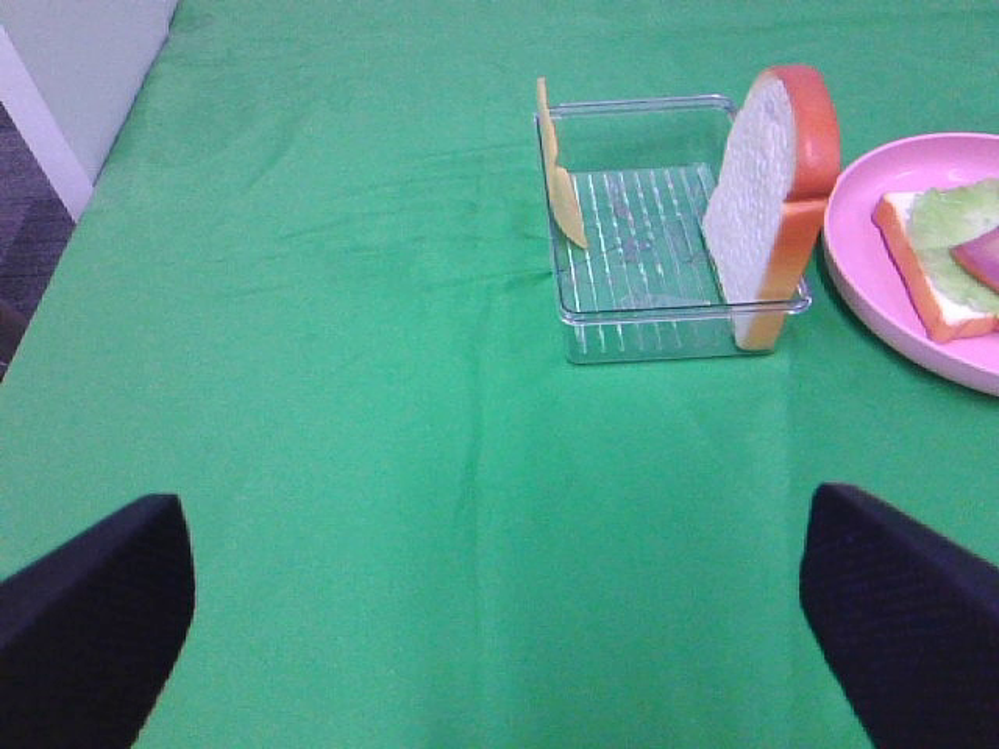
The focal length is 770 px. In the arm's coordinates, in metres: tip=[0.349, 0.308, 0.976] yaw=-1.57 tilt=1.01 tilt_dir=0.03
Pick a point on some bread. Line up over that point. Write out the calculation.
Bread: pixel (760, 225)
Going straight down, the gripper lands: below the picture
Gap right in the picture ≈ 0.133 m
Gap up in the picture ≈ 0.240 m
Picture right, in the arm's axes = (cos(yaw), sin(yaw)) = (cos(-1.57), sin(-1.57)) = (0.001, -1.000)
Picture up, in the arm's axes = (-sin(yaw), cos(yaw)) = (1.000, 0.001)
Move = gap right · picture right + gap up · picture up = 0.133 · (0.001, -1.000) + 0.240 · (1.000, 0.001) = (0.240, -0.133) m
Target = tip + move = (0.349, 0.308) + (0.240, -0.133) = (0.589, 0.175) m
Length of the move = √(0.240² + (-0.133)²) = 0.274 m
Lined up before moving (within 0.02 m)? 0.274 ≥ 0.02, so no
